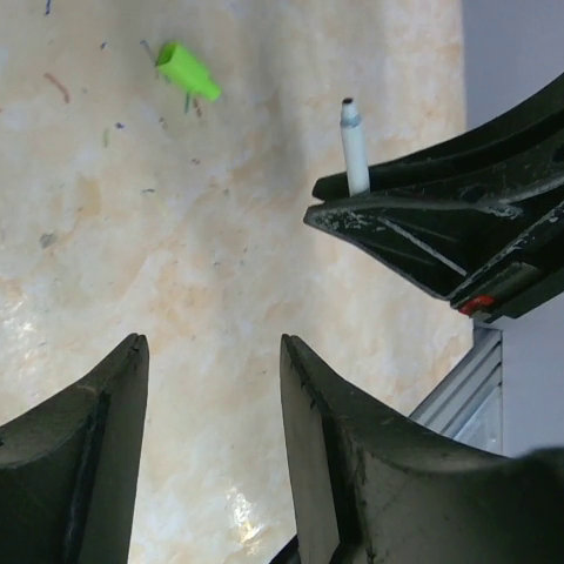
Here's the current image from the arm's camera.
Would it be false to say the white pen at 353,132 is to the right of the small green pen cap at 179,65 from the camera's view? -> no
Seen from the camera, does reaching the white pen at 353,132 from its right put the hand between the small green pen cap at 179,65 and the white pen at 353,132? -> no
